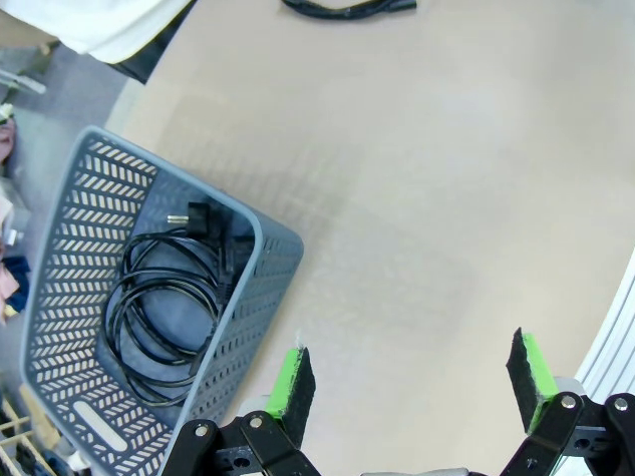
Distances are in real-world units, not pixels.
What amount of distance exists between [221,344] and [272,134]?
22.2 cm

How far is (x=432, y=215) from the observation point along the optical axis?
322 mm

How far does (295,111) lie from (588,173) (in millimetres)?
305

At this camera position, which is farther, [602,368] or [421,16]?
[421,16]

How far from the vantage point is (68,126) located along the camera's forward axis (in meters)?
1.717

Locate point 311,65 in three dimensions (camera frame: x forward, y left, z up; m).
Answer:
(0.358, 0.006, 0.184)

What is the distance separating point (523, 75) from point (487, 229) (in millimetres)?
166

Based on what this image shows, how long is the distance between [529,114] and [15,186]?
278.6cm

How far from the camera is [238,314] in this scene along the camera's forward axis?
0.245 m

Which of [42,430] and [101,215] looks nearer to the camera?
[101,215]

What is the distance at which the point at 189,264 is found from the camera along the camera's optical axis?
377 mm

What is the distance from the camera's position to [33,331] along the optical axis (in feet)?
1.003

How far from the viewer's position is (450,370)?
0.311 meters

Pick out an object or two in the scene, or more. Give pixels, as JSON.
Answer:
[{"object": "table cable", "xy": [346, 13]}]

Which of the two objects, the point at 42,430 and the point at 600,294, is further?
the point at 42,430

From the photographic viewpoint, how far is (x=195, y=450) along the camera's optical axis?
0.086 metres

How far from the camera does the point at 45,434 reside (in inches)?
69.02

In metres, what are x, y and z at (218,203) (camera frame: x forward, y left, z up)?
(0.368, 0.103, 0.036)
